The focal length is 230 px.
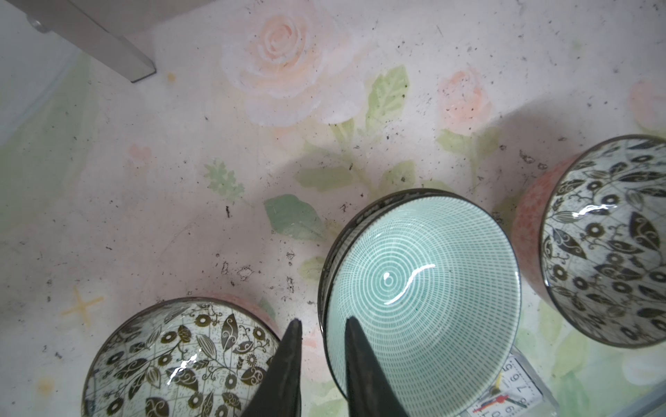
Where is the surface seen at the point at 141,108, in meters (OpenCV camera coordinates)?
(-0.141, -0.066, 0.179)

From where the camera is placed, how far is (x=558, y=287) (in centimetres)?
17.5

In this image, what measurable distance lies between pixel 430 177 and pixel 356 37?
11.9 centimetres

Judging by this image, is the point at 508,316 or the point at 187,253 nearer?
the point at 508,316

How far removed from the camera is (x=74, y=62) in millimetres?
176

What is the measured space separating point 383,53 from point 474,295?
0.175 meters

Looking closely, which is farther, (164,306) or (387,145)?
(387,145)

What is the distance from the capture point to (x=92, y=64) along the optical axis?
0.176 metres

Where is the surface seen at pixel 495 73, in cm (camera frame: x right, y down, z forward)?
(13.9, -9.6, 18.9)

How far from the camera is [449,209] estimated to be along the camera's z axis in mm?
130

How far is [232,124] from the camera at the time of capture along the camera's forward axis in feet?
0.596

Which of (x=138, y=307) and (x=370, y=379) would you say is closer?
(x=370, y=379)

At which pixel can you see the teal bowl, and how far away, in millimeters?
(422,288), 166 millimeters

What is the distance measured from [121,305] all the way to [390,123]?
249mm

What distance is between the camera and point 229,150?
182 millimetres

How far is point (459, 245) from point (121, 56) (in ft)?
0.811

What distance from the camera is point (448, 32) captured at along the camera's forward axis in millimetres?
187

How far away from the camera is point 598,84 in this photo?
0.634 feet
